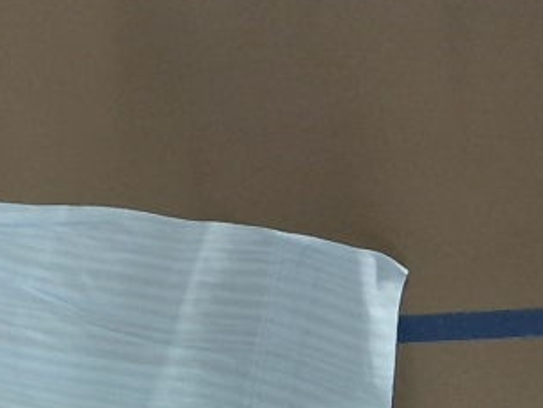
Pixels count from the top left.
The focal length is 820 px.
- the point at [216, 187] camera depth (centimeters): 31.0
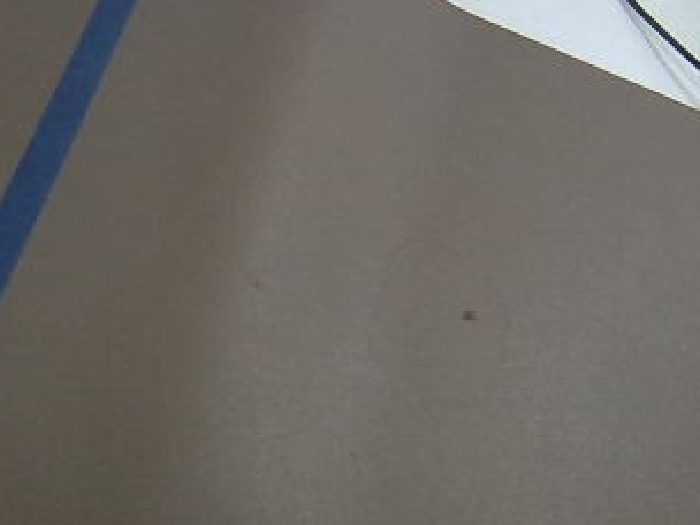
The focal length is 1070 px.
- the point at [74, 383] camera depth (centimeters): 24.5
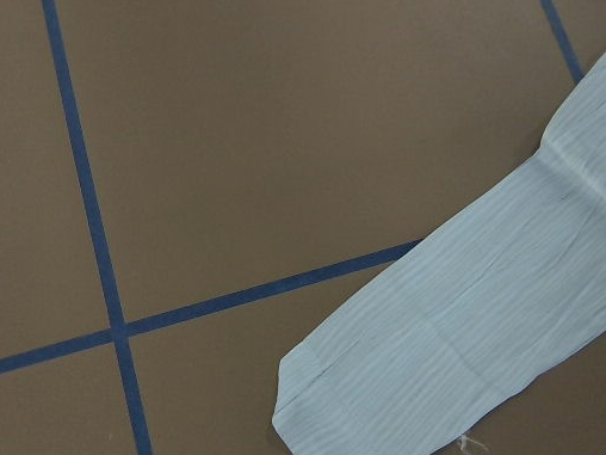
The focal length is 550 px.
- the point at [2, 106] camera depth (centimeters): 43.5
